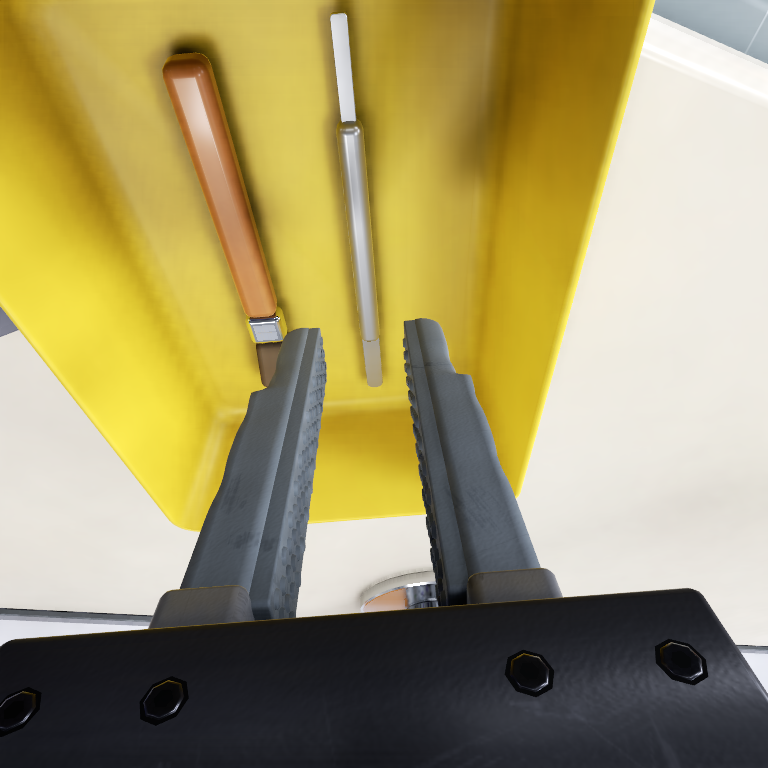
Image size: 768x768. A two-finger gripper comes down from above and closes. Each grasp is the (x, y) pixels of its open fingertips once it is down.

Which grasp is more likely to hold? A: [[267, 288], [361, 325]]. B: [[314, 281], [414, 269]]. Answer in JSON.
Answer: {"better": "B", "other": "finger_hits_object"}

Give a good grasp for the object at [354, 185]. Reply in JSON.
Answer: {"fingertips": [[316, 209], [399, 202]]}

